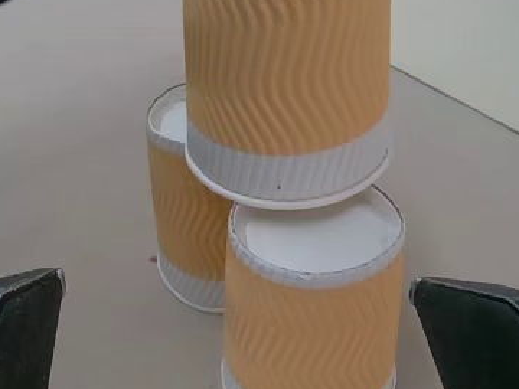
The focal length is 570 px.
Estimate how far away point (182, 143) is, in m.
0.211
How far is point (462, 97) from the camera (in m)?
0.368
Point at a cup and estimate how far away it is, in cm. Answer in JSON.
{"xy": [313, 275], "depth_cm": 16.0}
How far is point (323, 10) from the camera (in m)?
0.137
